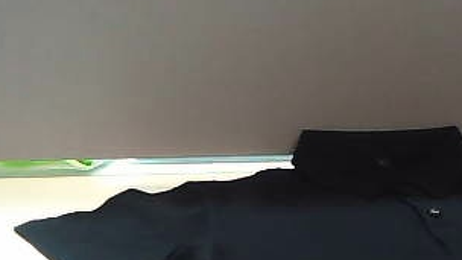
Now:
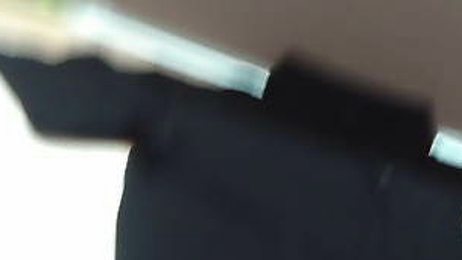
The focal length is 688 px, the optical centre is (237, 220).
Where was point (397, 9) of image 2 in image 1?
[385, 53]
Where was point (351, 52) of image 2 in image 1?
[359, 106]
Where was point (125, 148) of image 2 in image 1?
out of view
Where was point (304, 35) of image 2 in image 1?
[310, 110]
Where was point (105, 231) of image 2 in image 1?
out of view
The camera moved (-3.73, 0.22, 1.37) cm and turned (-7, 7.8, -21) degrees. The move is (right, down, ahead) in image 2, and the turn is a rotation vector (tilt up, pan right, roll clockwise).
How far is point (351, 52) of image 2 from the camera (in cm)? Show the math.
Same point in image 1: (359, 106)
Lens distortion: small
Corrected for the turn = (359, 106) rotated by (7, -7.8, 21) degrees = (316, 57)
Disparity in x = 316 - 351 = -35 px
Pixels from centre = 316 - 237 = 79 px
Depth = (focal length * move right - pixels from centre * move ahead) / disparity = (688 * (-3.73) - 79 * 1.37) / (-35) = (-2566.24 - 108.23) / (-35) = -2674.47 / (-35) = 76.4 cm
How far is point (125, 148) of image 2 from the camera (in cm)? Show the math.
Same point in image 1: out of view, so can't triangulate
Estimated depth: about 50.8 cm
